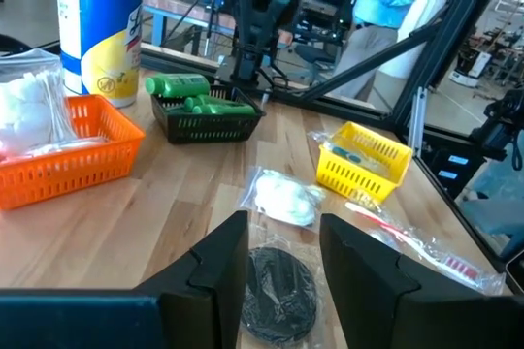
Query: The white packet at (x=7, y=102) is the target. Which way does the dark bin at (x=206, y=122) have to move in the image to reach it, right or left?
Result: Left.
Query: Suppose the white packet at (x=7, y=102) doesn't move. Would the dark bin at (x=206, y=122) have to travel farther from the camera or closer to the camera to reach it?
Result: Closer.
